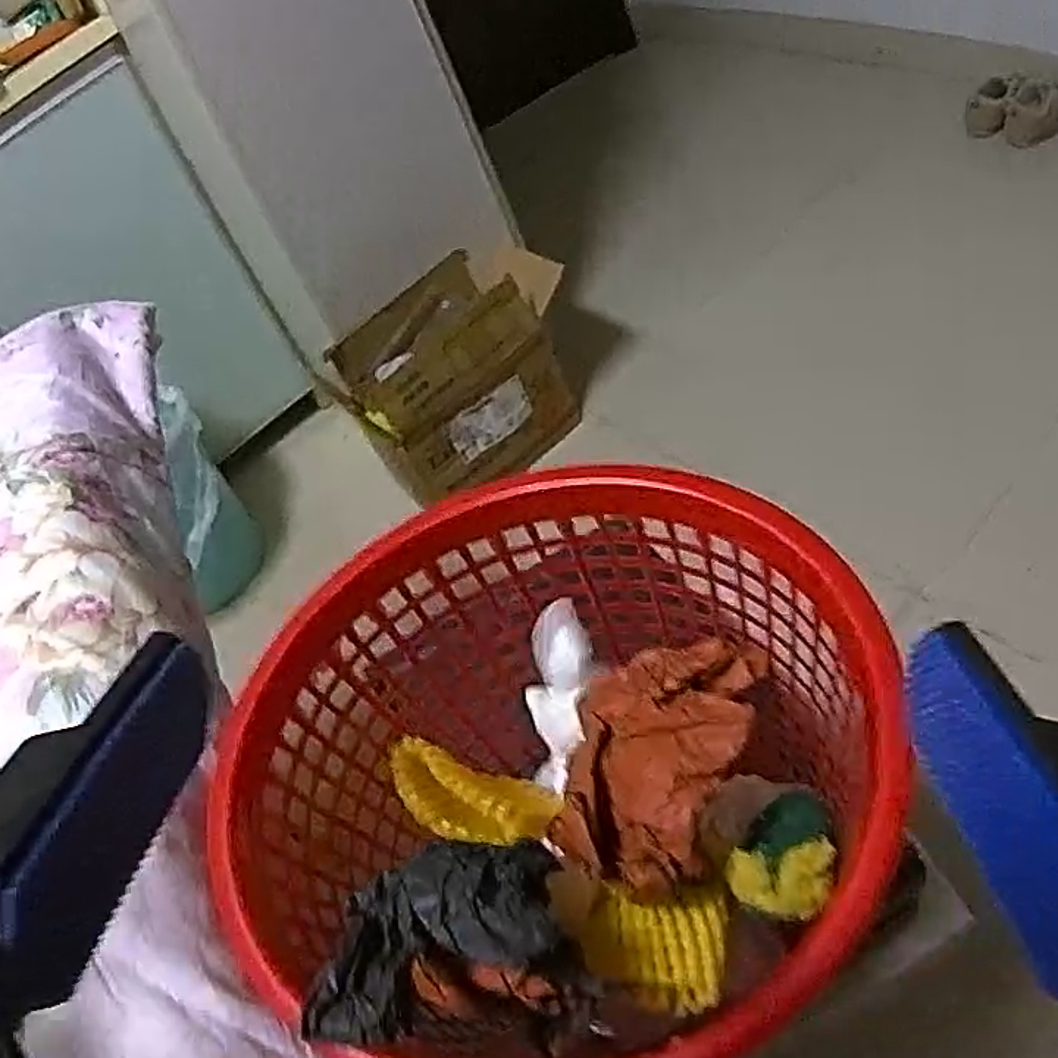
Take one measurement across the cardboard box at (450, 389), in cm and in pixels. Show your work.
Real size ~ 27.7 cm
Edges: (377, 447), (542, 317)
Size in pixels = sqrt((542 - 377)**2 + (447 - 317)**2) = 210 px
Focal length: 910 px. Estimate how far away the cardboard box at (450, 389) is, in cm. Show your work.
Depth = focal length * real size / size in pixels = 910 * 27.7 / 210 = 120.0 cm
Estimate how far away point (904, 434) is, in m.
1.115
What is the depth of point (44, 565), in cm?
33.6
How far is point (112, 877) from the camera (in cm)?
7.8
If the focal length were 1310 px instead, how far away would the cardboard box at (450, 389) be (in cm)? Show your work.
Depth = focal length * real size / size in pixels = 1310 * 27.7 / 210 = 172.8 cm
